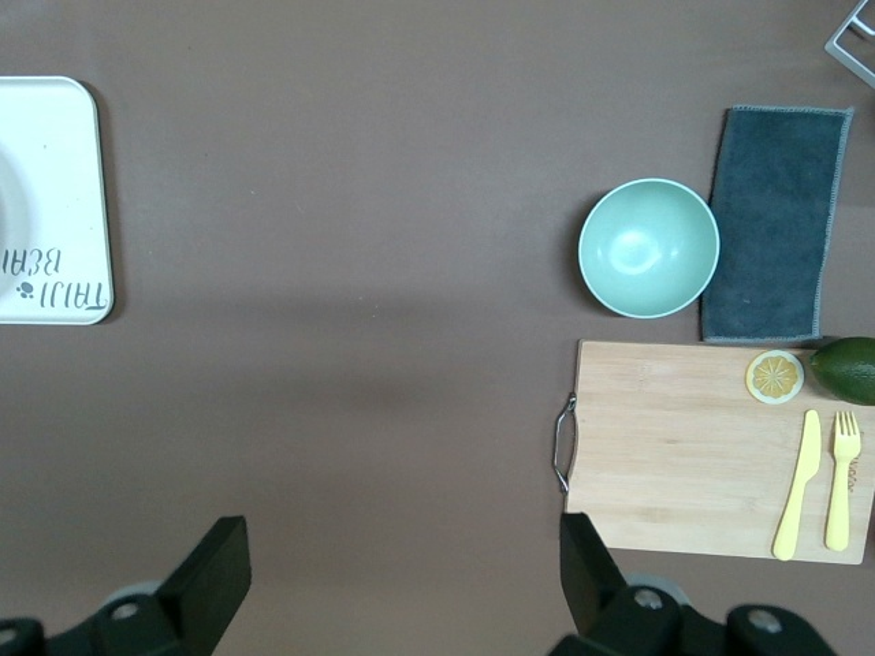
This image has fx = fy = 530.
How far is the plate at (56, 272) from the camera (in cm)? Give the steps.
Actual size ≈ 26.7 cm
Edges: (56, 77), (56, 323)
Apparent size = 323 - 77 = 246 px
Depth = focal length × actual size / apparent size = 530 × 26.7 / 246 = 57.5 cm
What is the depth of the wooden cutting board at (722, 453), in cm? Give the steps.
Actual size ≈ 23.7 cm
Edges: (716, 554), (730, 346)
Apparent size = √((730 - 716)² + (554 - 346)²) = 208 px
Depth = focal length × actual size / apparent size = 530 × 23.7 / 208 = 60.4 cm
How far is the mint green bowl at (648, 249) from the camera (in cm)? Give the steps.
Actual size ≈ 13.2 cm
Edges: (579, 248), (718, 248)
Apparent size = 718 - 579 = 139 px
Depth = focal length × actual size / apparent size = 530 × 13.2 / 139 = 50.3 cm
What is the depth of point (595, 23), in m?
0.524
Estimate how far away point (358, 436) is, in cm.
60.4
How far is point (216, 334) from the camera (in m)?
0.595
